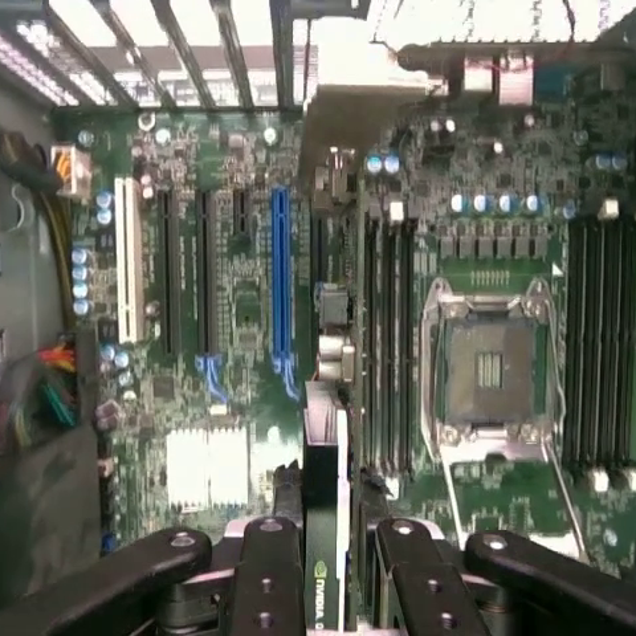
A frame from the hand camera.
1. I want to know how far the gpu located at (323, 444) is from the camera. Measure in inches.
~5.2 inches
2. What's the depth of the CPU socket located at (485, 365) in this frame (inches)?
~11.5 inches
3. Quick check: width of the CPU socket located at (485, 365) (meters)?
~0.076 meters
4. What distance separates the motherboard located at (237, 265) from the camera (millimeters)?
~288 millimeters
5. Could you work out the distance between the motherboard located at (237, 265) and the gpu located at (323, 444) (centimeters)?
~17.3 centimeters
